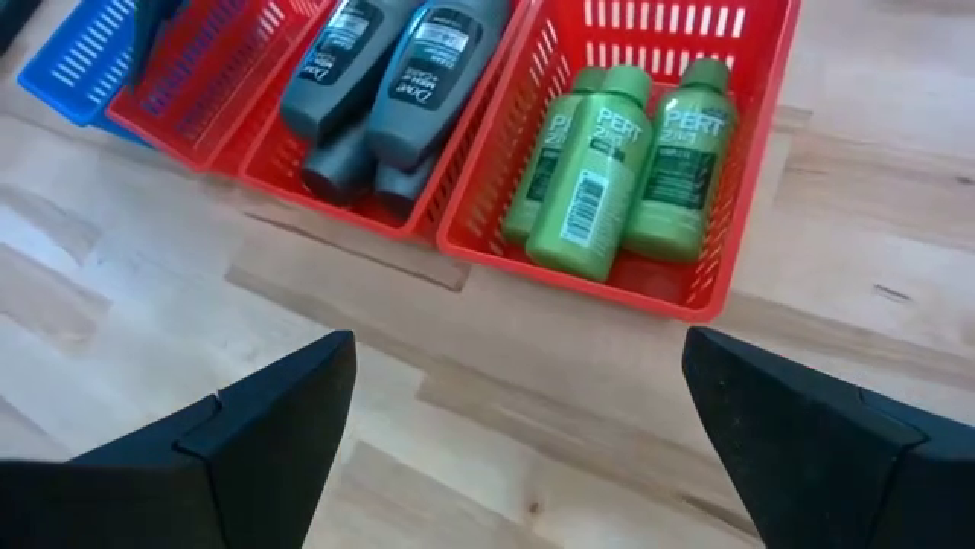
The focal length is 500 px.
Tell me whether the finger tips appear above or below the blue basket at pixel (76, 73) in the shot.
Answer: In the shot, the finger tips are below the blue basket at pixel (76, 73).
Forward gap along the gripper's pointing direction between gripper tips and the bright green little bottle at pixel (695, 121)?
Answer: The bright green little bottle at pixel (695, 121) is 5.9 inches ahead.
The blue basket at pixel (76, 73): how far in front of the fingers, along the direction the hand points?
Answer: Close to 12.0 inches.
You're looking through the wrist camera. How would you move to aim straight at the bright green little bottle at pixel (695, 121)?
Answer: The offset is 3.5 inches right and 1.6 inches up.
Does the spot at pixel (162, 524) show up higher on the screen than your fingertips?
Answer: No.
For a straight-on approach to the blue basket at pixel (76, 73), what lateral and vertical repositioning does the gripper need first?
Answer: It needs 12.6 inches left and 2.6 inches up.
